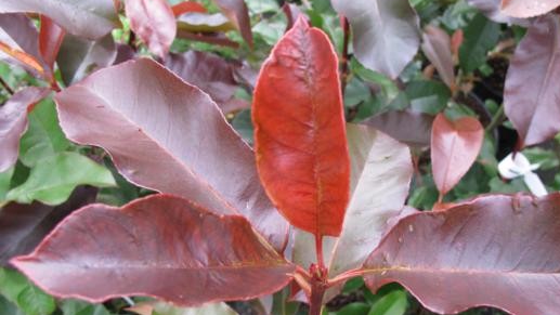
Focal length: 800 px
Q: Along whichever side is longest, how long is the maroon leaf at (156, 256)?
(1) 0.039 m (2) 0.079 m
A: 2
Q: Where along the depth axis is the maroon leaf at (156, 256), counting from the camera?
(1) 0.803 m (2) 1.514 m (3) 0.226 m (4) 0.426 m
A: 3
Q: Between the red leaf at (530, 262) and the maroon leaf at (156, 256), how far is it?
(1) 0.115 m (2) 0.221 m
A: 1
